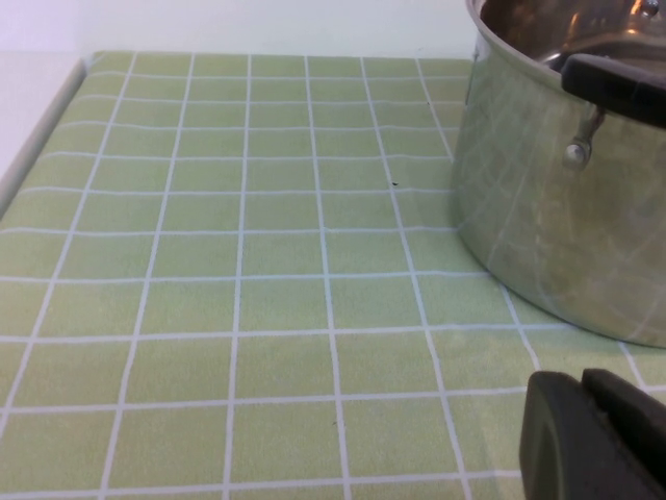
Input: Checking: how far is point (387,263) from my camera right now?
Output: 36.5 centimeters
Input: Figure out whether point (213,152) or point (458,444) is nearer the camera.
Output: point (458,444)
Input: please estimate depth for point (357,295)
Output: 34.4 centimeters
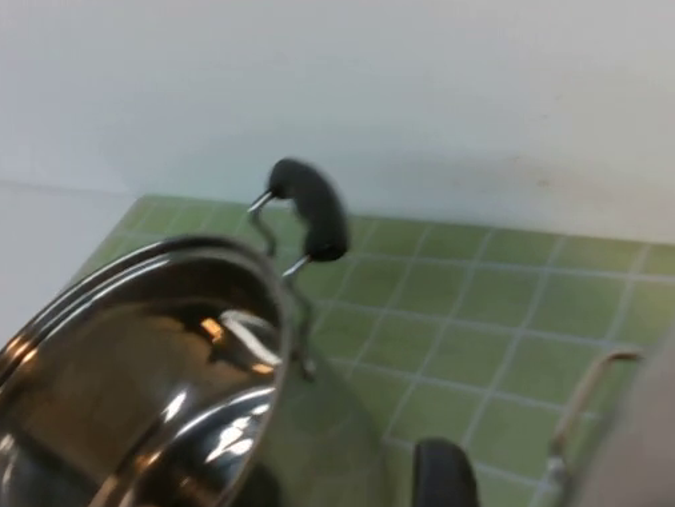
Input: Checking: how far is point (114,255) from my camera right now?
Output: 68.8 centimeters
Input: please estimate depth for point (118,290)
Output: 43.9 centimeters
